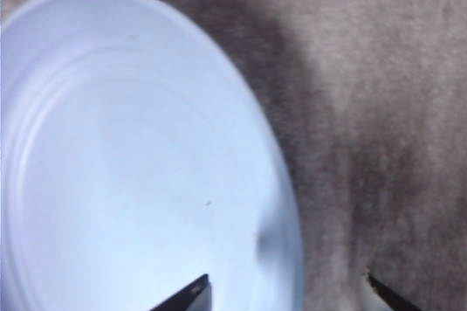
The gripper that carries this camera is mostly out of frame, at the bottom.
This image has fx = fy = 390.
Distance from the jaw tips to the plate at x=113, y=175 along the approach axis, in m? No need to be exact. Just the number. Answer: 0.07
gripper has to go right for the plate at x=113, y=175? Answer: No.
